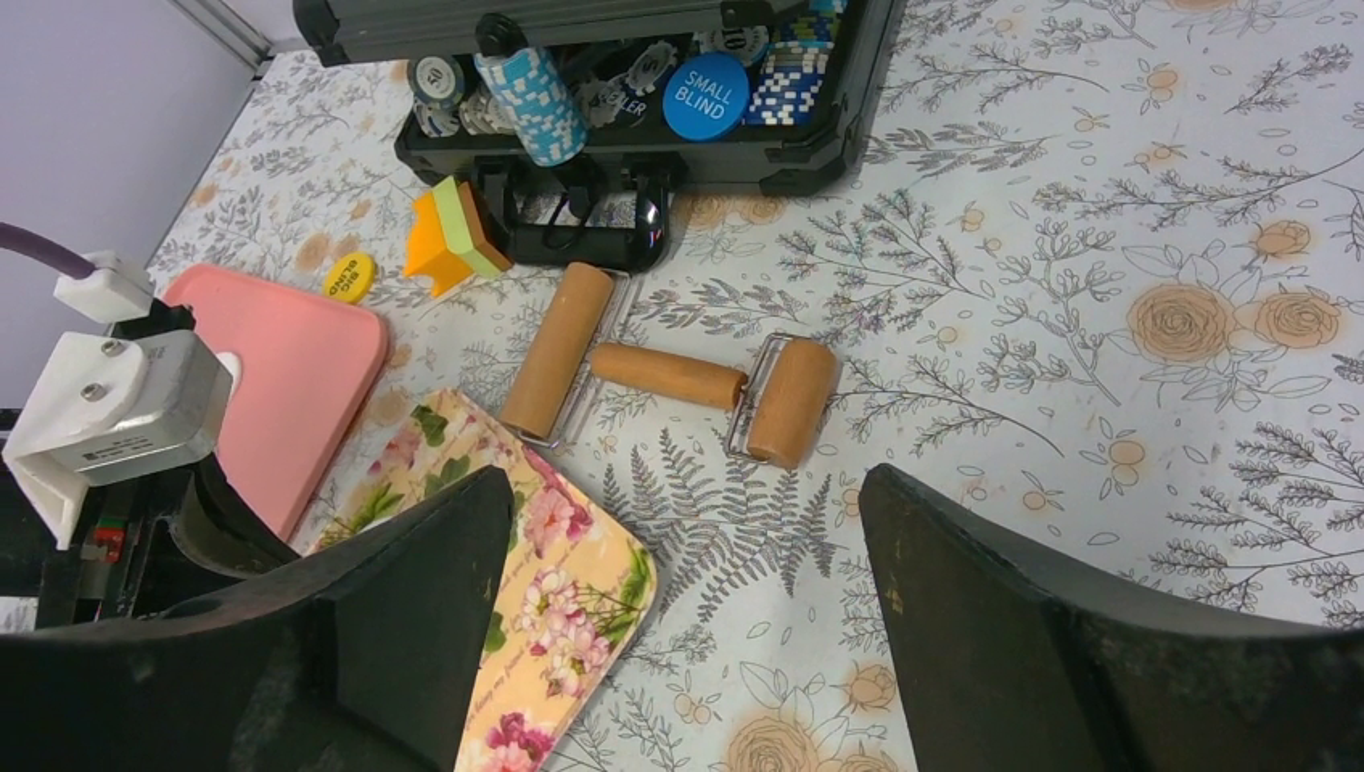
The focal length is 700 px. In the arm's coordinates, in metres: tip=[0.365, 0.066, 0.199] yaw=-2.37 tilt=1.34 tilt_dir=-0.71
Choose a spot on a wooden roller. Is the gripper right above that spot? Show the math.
Wooden roller: pixel (674, 377)
Going straight down, the gripper lands at: (855, 608)
Gap right in the picture: about -0.077 m
Gap up in the picture: about 0.118 m
Picture right, in the arm's axes = (cos(yaw), sin(yaw)) = (cos(-2.37), sin(-2.37)) = (-0.717, -0.697)
Picture up, in the arm's axes = (-sin(yaw), cos(yaw)) = (0.697, -0.717)
Move = gap right * picture right + gap up * picture up = -0.077 * (-0.717, -0.697) + 0.118 * (0.697, -0.717) = (0.137, -0.031) m
Goal = tip + move = (0.365, 0.066) + (0.137, -0.031) = (0.502, 0.035) m
Length of the move = sqrt(0.137^2 + (-0.031)^2) = 0.140 m
Lined up (within 0.02 m)? 0.140 >= 0.02, so no
